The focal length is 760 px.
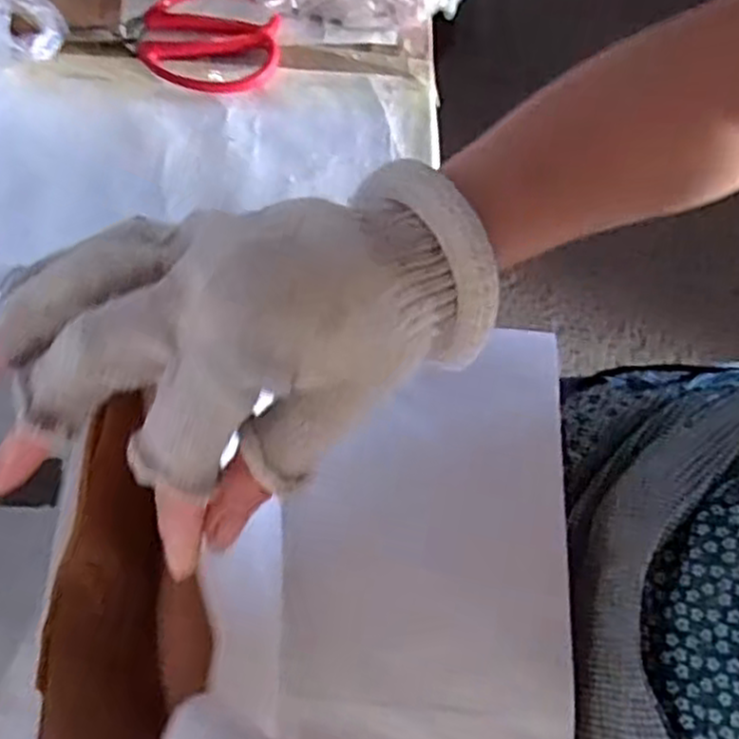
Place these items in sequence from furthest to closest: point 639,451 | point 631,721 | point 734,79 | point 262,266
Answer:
point 639,451 > point 631,721 > point 734,79 > point 262,266

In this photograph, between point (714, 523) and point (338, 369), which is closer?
point (338, 369)

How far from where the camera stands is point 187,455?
0.222m

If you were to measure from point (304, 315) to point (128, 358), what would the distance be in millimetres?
55

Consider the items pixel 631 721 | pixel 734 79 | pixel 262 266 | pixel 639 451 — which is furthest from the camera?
pixel 639 451

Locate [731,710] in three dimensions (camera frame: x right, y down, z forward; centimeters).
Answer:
(14.5, 13.6, 31.5)

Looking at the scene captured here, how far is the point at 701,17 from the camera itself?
11.92 inches

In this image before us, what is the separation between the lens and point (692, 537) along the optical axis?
1.191 feet

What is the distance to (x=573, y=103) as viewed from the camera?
11.72 inches

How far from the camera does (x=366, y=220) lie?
244 millimetres

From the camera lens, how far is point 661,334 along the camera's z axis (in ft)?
4.025

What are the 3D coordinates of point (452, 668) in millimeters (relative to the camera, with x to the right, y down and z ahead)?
(41, 149, 387)

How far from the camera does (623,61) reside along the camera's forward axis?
301 mm

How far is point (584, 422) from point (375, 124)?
0.236 m

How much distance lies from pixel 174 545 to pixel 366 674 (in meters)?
0.176

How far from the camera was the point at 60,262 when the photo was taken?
0.777 ft

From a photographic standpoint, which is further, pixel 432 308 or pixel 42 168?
pixel 42 168

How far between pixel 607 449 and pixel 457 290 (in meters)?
0.256

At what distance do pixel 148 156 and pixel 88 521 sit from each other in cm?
28.8

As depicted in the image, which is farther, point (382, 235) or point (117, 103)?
point (117, 103)

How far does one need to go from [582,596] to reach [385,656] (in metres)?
0.112

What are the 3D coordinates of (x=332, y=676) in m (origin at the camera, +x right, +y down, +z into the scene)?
(-0.018, 0.150, 0.378)

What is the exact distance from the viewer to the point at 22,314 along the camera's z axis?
23.4 centimetres
